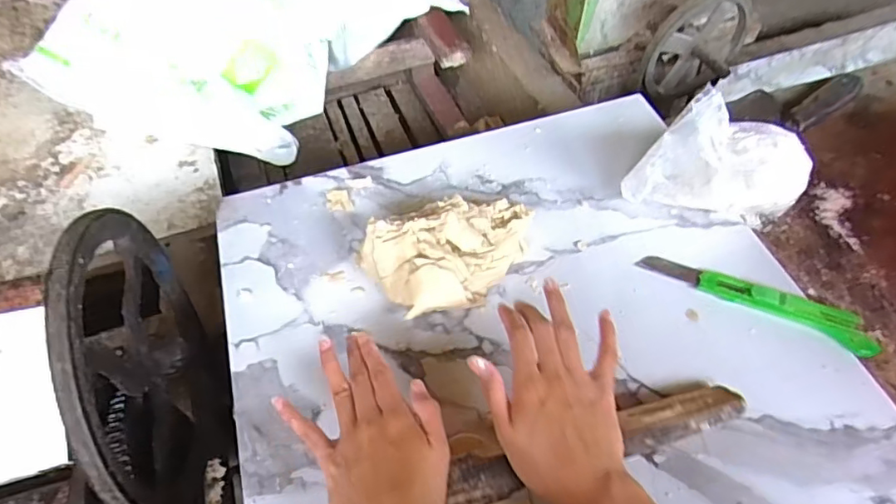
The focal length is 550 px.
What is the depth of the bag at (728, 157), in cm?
50.9
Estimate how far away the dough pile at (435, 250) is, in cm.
48.6
